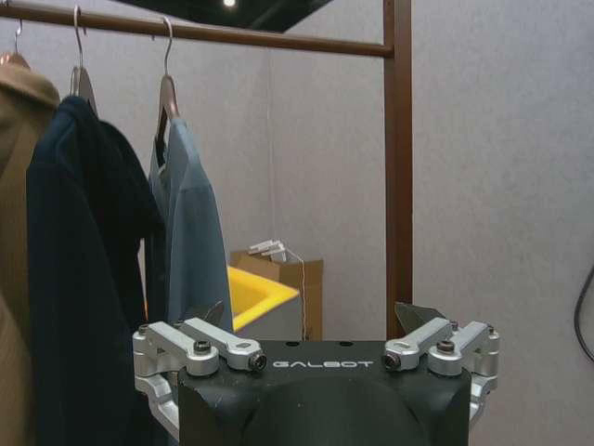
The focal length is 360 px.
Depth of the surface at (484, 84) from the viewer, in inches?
52.6
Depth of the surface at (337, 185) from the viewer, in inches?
78.8
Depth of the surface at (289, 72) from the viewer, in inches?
90.7
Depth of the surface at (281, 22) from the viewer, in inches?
199.6
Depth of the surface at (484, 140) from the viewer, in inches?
53.0
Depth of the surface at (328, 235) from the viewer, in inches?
82.0
